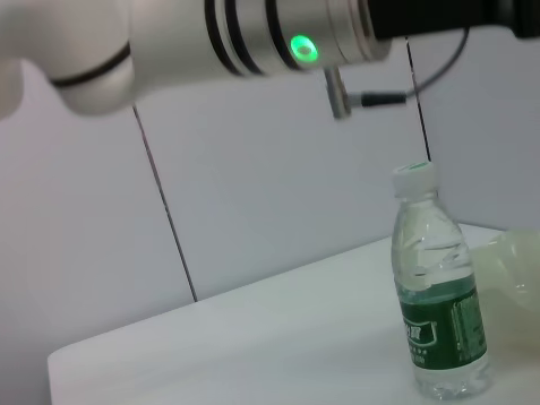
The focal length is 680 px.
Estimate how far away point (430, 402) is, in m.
0.54
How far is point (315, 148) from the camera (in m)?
0.98
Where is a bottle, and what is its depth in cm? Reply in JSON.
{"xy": [431, 257], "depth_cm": 49.9}
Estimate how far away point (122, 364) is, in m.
0.78
